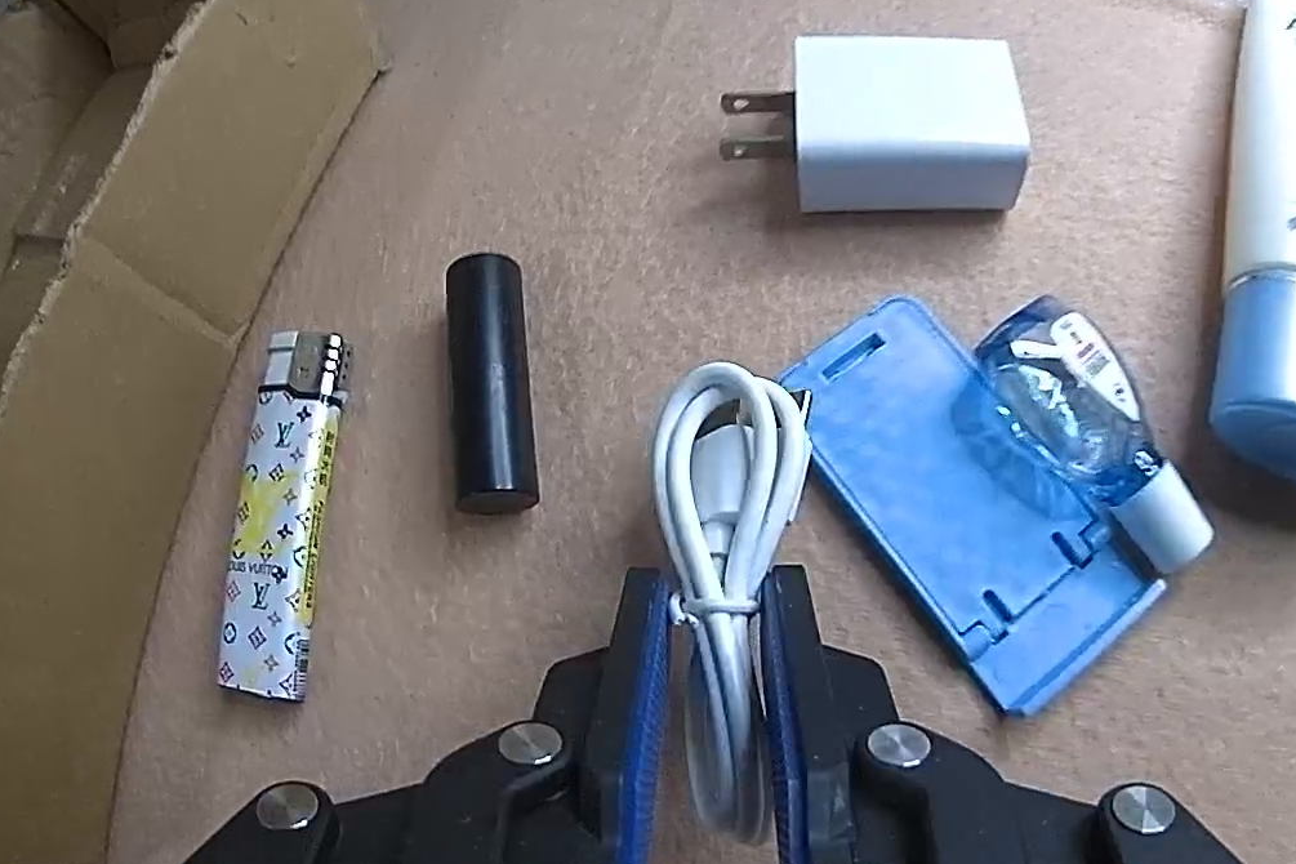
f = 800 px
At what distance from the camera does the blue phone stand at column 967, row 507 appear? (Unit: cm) 13.6 centimetres
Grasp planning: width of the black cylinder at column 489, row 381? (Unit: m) 0.017 metres
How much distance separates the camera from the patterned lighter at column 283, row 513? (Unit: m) 0.149 metres
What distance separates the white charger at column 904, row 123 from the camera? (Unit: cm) 14.7 centimetres
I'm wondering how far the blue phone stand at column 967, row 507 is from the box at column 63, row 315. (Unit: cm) 17.6 centimetres
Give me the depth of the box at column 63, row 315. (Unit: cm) 11.5 centimetres
